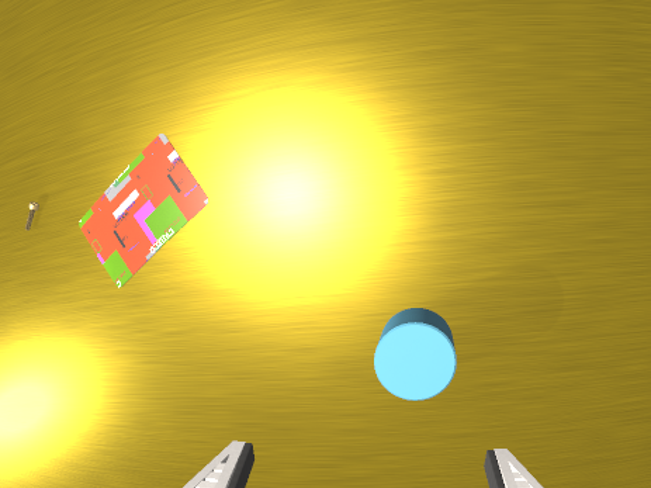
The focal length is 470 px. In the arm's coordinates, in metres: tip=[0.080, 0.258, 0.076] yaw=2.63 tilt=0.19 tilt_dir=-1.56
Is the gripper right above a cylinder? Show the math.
Cylinder: pixel (415, 355)
Spot straight below the gripper: (394, 350)
Gap right in the image ≈ 0.010 m
Gap up in the image ≈ -0.001 m
Image right, in the arm's axes = (cos(yaw), sin(yaw)) = (cos(2.63), sin(2.63)) = (-0.872, 0.490)
Image up, in the arm's axes = (-sin(yaw), cos(yaw)) = (-0.490, -0.872)
Move = gap right × image right + gap up × image up = 0.010 × (-0.872, 0.490) + (-0.001) × (-0.490, -0.872) = (-0.008, 0.006) m
New position = tip + move = (0.080, 0.258) + (-0.008, 0.006) = (0.072, 0.264) m
Distance to move = √((-0.008)² + 0.006²) = 0.010 m
Lined up (within 0.02 m)? 0.010 < 0.02, so yes
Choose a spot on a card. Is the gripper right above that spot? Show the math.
Card: pixel (142, 210)
Spot straight below the gripper: (394, 350)
Gap right in the image ≈ -0.154 m
Gap up in the image ≈ 0.065 m
Image right, in the arm's axes = (cos(yaw), sin(yaw)) = (cos(2.63), sin(2.63)) = (-0.872, 0.490)
Image up, in the arm's axes = (-sin(yaw), cos(yaw)) = (-0.490, -0.872)
Move = gap right × image right + gap up × image up = -0.154 × (-0.872, 0.490) + 0.065 × (-0.490, -0.872) = (0.102, -0.132) m
New position = tip + move = (0.080, 0.258) + (0.102, -0.132) = (0.182, 0.126) m
Distance to move = √(0.102² + (-0.132)²) = 0.167 m
Lined up (within 0.02 m)? 0.167 ≥ 0.02, so no
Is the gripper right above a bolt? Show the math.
Bolt: pixel (31, 214)
Spot straight below the gripper: (394, 350)
Gap right in the image ≈ -0.250 m
Gap up in the image ≈ 0.068 m
Image right, in the arm's axes = (cos(yaw), sin(yaw)) = (cos(2.63), sin(2.63)) = (-0.872, 0.490)
Image up, in the arm's axes = (-sin(yaw), cos(yaw)) = (-0.490, -0.872)
Move = gap right × image right + gap up × image up = -0.250 × (-0.872, 0.490) + 0.068 × (-0.490, -0.872) = (0.185, -0.182) m
New position = tip + move = (0.080, 0.258) + (0.185, -0.182) = (0.265, 0.076) m
Distance to move = √(0.185² + (-0.182)²) = 0.260 m
Lined up (within 0.02 m)? 0.260 ≥ 0.02, so no
